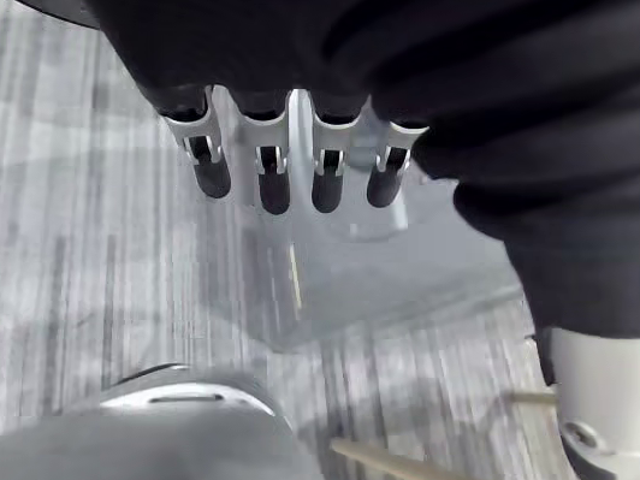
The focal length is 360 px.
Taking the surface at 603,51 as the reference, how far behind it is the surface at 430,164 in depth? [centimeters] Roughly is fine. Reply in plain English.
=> 3 cm, approximately.
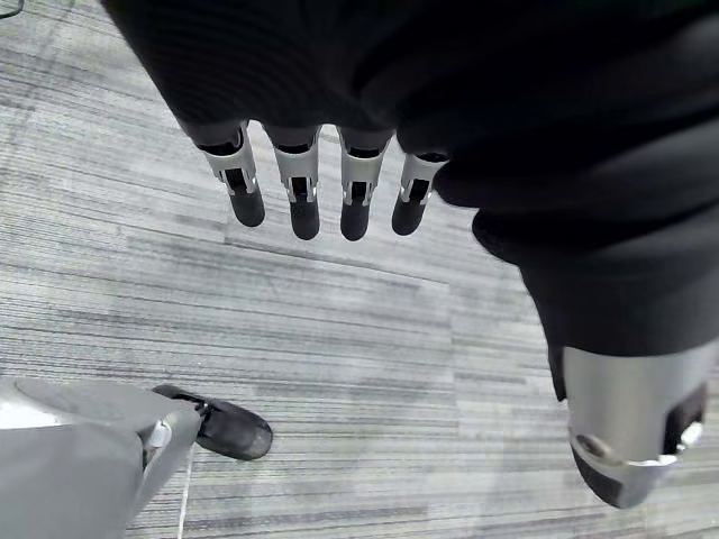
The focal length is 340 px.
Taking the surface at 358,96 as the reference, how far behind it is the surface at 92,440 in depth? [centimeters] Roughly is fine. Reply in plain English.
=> 9 cm, approximately.
